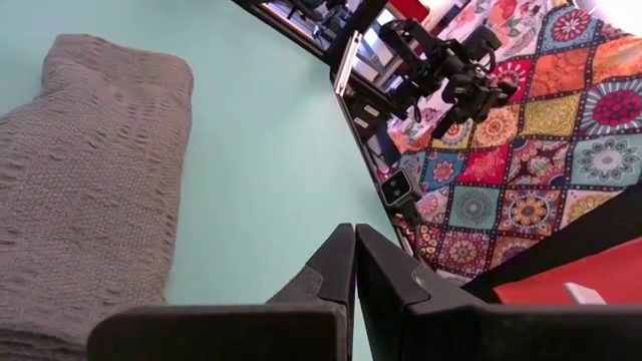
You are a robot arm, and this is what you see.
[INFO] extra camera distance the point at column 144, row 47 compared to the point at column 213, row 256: 113 mm
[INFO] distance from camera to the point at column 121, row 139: 190 mm
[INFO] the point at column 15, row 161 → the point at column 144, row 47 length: 256 mm
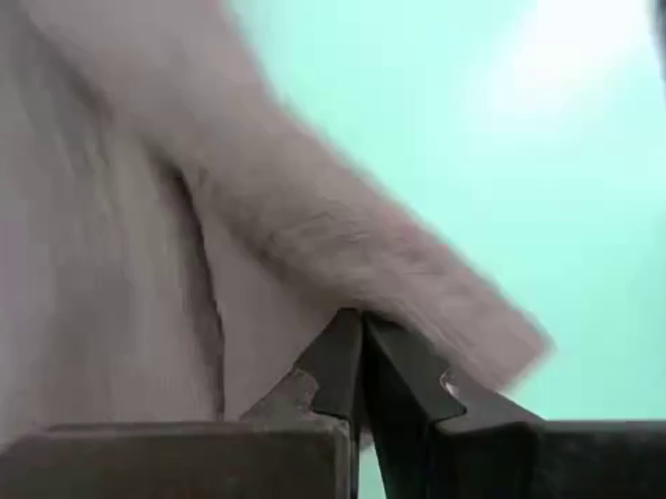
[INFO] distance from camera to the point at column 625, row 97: 308 mm
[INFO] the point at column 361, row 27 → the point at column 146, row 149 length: 144 mm
